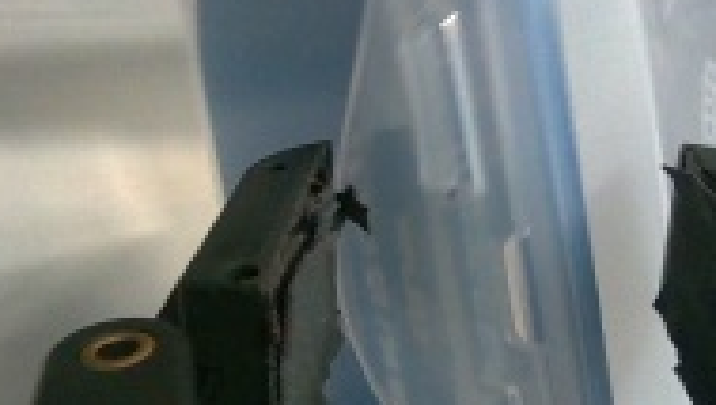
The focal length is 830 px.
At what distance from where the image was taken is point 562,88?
0.09 meters

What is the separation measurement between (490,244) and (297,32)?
0.137 feet

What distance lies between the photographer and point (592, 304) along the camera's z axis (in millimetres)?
97

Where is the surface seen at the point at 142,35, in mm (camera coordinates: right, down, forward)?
(-48, -38, 190)

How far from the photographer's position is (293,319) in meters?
0.08

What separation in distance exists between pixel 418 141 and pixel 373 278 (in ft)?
0.07

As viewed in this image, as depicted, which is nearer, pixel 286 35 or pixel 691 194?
pixel 691 194

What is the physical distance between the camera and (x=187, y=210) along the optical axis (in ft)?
0.55

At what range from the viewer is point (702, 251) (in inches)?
3.46

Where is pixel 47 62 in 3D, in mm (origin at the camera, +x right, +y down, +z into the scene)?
(-62, -28, 171)

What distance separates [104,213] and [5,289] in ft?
0.08

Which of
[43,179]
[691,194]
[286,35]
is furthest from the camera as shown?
[43,179]

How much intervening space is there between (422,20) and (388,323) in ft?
0.13

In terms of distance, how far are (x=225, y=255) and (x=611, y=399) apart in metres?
0.05

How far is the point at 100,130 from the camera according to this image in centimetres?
16.7

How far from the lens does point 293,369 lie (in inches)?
3.17

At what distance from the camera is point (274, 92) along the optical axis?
124 mm

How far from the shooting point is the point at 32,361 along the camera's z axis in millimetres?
133

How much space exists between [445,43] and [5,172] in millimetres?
94

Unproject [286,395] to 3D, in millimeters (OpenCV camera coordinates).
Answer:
(-6, 18, 78)

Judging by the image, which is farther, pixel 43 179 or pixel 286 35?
pixel 43 179

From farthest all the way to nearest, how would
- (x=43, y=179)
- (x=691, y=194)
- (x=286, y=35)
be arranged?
(x=43, y=179), (x=286, y=35), (x=691, y=194)
